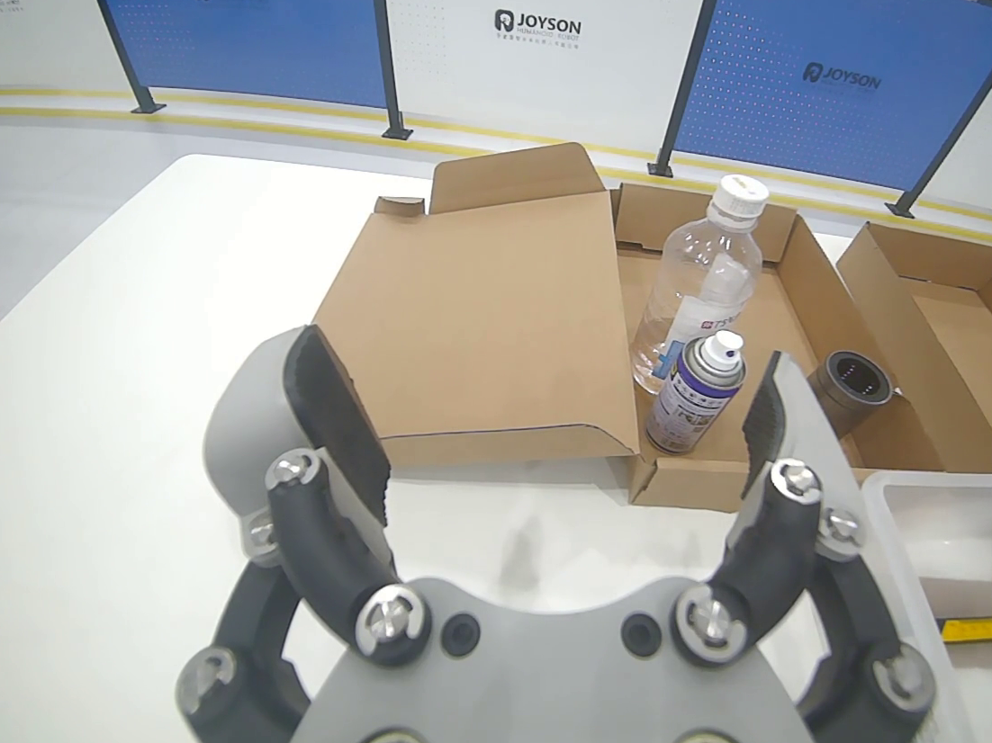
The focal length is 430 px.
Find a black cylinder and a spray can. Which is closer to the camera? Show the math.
Black cylinder: at (852, 380), depth: about 32.4 cm
Spray can: at (699, 395), depth: about 27.5 cm
Depths: 27.5 < 32.4
Answer: spray can
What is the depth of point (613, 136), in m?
2.289
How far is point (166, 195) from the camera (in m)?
0.476
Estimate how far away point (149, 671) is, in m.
0.207
